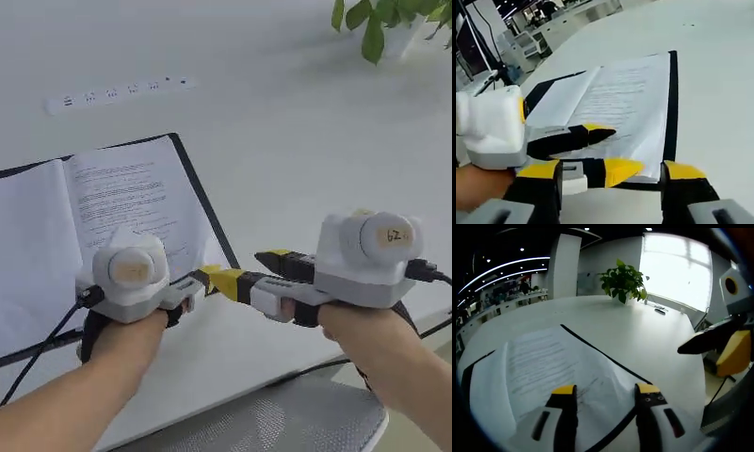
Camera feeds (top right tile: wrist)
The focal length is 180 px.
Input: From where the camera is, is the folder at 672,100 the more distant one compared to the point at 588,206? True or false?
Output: True
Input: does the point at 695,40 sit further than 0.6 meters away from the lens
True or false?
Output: False
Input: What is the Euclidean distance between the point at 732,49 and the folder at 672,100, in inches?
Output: Approx. 7.6 inches
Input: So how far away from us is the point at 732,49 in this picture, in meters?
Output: Approx. 0.287 meters
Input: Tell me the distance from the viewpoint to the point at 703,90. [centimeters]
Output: Approx. 25.6 centimeters
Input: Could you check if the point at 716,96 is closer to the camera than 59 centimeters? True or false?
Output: True
